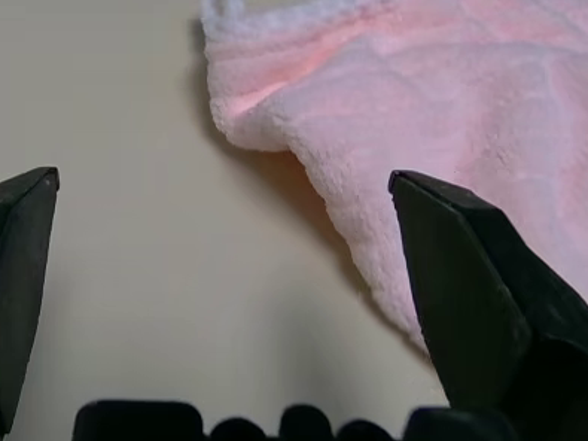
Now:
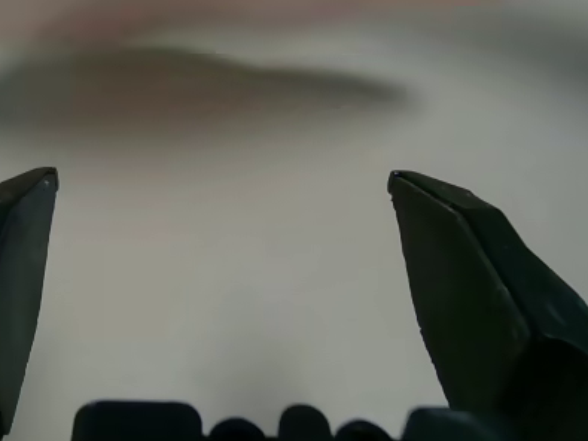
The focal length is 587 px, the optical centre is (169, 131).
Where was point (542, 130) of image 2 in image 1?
out of view
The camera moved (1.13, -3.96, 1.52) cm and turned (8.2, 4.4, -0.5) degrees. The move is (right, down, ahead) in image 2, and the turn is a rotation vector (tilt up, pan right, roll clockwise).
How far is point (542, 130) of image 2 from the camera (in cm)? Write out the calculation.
In image 1: out of view, so can't triangulate
Depth by eye: about 31.1 cm
